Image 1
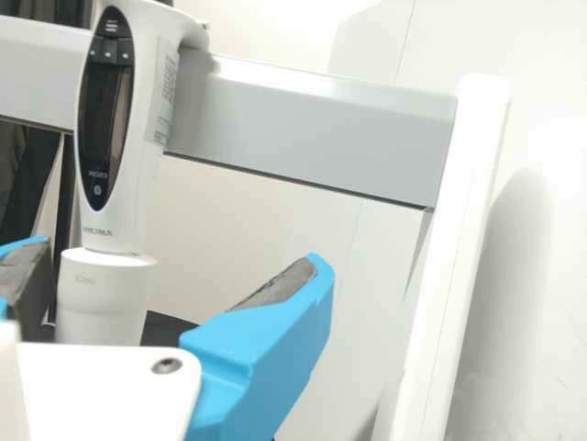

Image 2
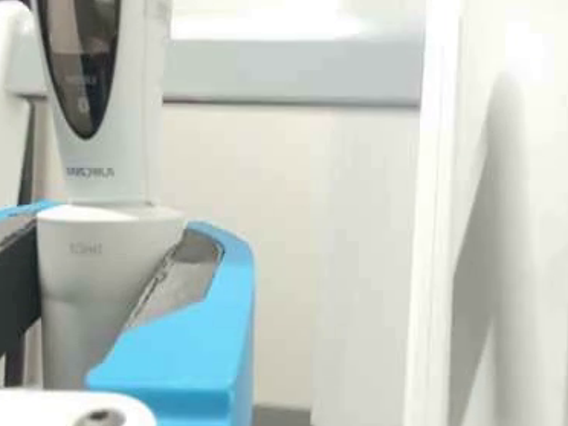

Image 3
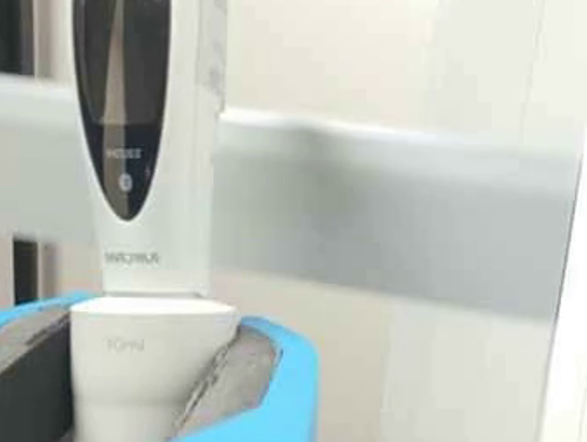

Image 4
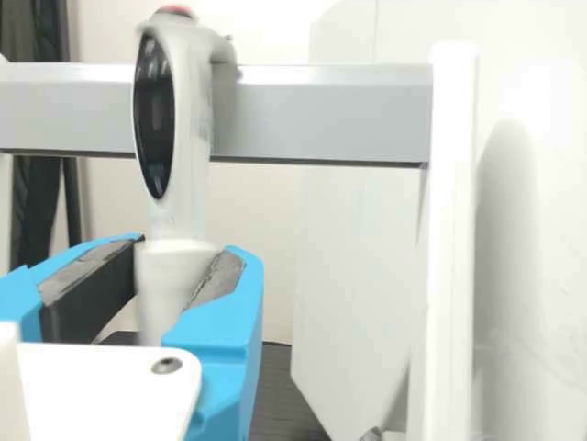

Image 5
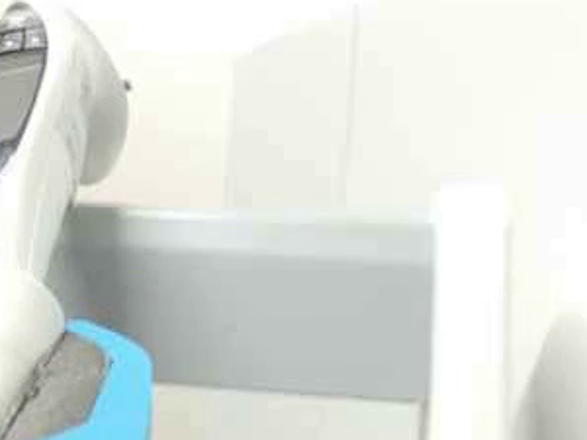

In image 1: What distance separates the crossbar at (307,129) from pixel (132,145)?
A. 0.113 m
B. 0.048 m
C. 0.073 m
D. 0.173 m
C
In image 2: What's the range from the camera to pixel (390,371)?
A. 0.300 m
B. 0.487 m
B
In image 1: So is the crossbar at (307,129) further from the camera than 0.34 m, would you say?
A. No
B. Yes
A
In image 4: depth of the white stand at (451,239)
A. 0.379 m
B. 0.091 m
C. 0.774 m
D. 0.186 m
D
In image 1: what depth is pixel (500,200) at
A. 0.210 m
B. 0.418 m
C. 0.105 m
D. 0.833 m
A
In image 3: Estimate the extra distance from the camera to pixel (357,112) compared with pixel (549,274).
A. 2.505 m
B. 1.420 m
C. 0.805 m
C
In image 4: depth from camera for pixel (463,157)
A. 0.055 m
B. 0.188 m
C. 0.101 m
B
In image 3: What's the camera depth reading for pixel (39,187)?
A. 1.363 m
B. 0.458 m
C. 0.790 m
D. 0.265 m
D
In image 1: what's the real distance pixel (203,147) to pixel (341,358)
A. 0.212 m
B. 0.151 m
A
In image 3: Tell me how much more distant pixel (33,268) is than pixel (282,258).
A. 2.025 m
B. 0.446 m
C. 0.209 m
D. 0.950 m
D
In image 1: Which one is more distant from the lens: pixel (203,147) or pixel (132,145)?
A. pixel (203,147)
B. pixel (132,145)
A
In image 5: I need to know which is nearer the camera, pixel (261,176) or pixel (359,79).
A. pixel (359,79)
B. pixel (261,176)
A
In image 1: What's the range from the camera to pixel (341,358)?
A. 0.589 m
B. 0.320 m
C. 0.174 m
B
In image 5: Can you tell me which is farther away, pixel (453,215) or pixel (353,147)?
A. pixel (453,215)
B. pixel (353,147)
B
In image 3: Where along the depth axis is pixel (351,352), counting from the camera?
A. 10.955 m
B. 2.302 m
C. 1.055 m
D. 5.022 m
C
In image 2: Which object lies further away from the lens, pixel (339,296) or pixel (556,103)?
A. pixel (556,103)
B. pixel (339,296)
B
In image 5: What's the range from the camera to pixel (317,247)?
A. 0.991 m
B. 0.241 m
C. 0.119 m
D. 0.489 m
B
